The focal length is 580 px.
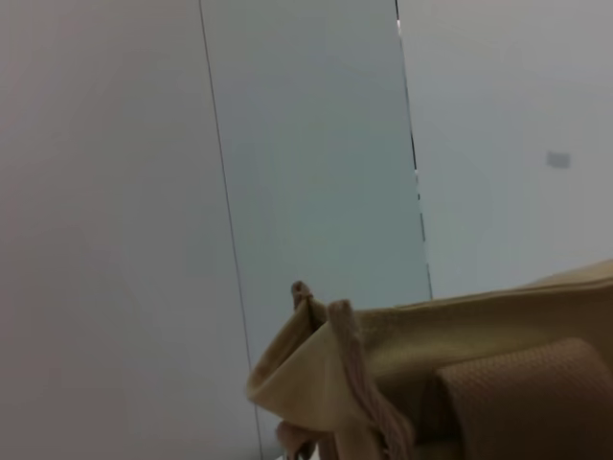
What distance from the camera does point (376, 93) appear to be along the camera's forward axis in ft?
3.008

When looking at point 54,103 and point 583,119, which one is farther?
point 583,119

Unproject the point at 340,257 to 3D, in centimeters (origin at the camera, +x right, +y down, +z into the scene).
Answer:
(5.9, 3.6, 85.5)

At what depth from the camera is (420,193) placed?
1.000 m

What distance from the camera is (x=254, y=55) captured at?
73.9cm

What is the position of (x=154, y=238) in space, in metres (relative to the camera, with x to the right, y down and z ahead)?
(-0.166, 0.006, 0.669)

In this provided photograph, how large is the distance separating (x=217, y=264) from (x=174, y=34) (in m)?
0.273

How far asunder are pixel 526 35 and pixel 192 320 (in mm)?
671

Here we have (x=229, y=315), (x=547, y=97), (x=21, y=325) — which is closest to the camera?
(x=21, y=325)

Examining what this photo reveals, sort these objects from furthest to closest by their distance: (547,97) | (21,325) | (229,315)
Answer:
1. (547,97)
2. (229,315)
3. (21,325)

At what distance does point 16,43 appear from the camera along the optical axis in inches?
21.99

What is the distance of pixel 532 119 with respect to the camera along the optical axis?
36.83 inches

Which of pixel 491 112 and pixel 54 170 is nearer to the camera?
pixel 54 170

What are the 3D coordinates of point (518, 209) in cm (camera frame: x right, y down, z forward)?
(35.5, -3.8, 95.5)

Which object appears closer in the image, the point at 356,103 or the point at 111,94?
the point at 111,94

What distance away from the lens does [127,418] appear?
659mm

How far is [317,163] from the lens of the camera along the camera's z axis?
825 mm

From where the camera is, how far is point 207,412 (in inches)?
28.62

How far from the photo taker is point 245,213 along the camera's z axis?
74.6cm

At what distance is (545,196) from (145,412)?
678 millimetres

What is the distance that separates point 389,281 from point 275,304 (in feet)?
0.738

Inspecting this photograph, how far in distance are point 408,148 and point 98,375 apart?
610mm

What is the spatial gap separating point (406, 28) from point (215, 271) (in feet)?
1.847
